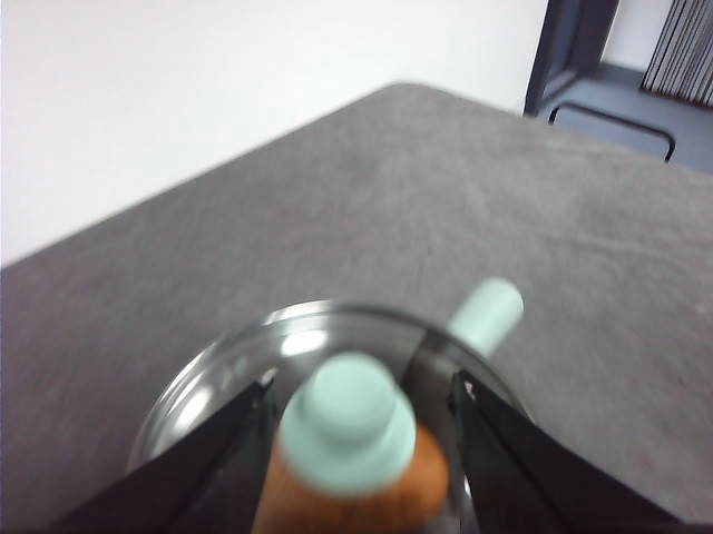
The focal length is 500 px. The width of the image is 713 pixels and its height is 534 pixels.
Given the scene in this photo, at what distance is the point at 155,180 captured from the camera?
22.10 inches

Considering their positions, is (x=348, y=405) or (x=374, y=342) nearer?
(x=348, y=405)

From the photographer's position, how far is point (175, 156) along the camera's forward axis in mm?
567

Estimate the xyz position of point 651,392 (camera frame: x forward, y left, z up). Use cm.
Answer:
(40.0, -22.5, -9.8)

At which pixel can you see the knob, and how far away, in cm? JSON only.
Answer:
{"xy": [347, 428], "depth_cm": 16.5}

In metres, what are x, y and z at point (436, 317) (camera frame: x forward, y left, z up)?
(0.446, -0.063, -0.044)

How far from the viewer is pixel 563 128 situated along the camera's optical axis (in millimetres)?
741

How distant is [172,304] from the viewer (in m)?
0.440

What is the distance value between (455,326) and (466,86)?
89.4 cm

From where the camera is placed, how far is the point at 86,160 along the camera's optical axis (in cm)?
48.9

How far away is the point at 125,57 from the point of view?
1.557ft

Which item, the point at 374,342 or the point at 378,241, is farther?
the point at 378,241

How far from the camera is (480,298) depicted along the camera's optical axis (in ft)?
0.974

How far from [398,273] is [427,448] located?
0.921ft

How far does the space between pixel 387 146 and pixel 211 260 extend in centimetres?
30.1

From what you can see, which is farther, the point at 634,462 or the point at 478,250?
the point at 478,250

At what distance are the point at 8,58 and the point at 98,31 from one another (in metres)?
0.079

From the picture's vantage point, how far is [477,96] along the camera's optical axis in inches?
44.25
